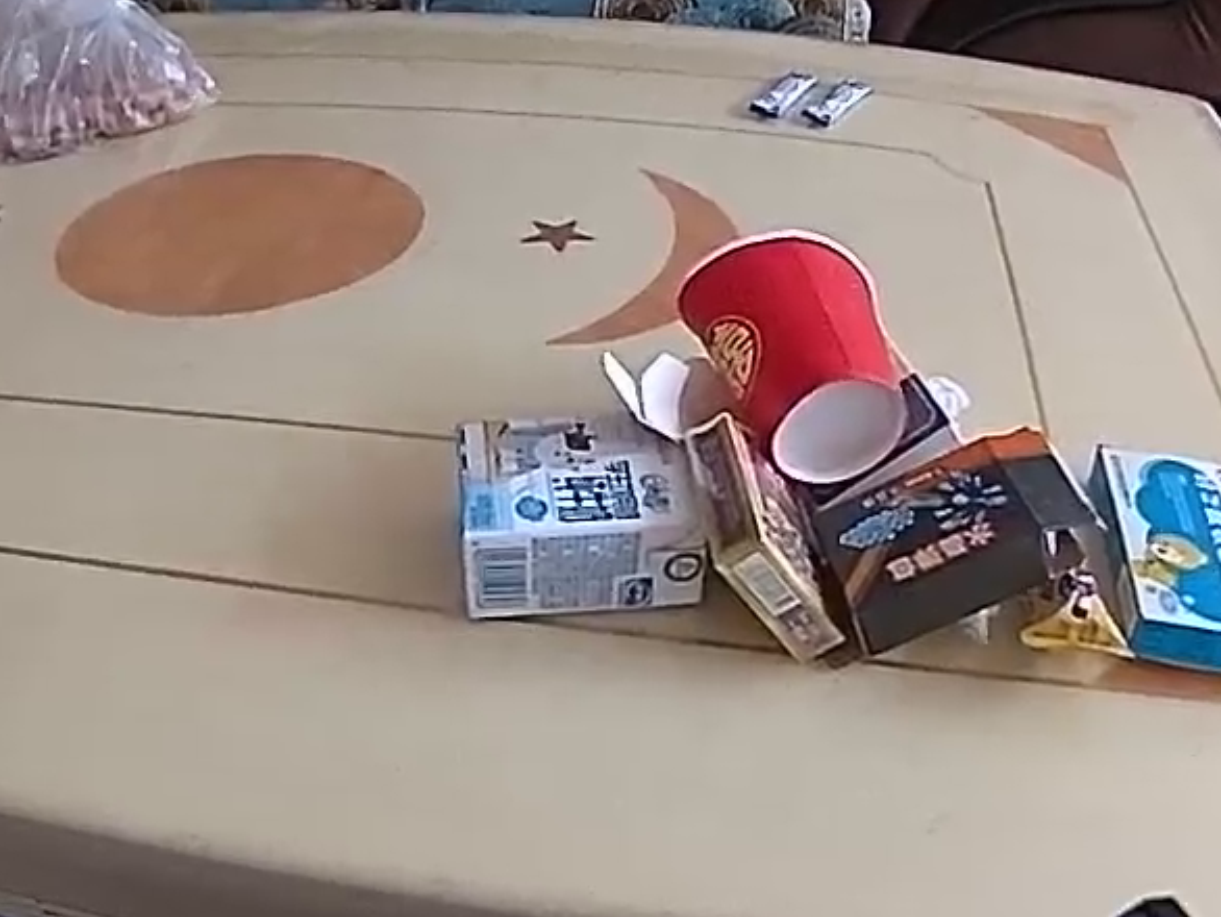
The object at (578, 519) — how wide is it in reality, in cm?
8.3 cm

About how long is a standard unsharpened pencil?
About 19 centimetres.

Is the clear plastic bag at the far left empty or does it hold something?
It holds something, with pinkish contents visible through the plastic.

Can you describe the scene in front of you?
I see a beige table decorated with an orange oval, a star and a crescent. Several small printed boxes and a red paper cup are piled together toward the right. Two small wrapped packets lie near the far edge, and a clear plastic bag sits at the far left.

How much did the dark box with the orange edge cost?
I can't tell from a photo.

